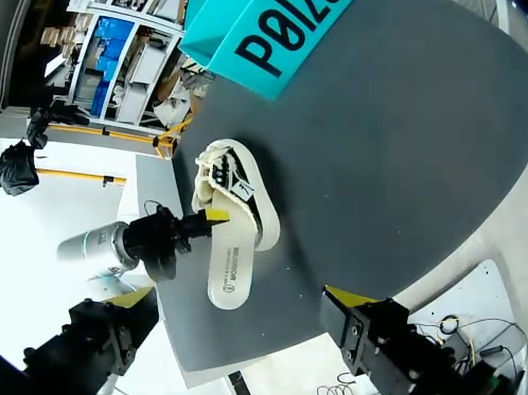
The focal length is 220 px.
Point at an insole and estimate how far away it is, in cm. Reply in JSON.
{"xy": [230, 273], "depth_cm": 32.5}
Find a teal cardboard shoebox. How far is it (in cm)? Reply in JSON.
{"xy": [279, 27], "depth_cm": 26.8}
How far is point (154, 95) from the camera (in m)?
2.275
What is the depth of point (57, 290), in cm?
109.8
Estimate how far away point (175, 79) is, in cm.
206.7
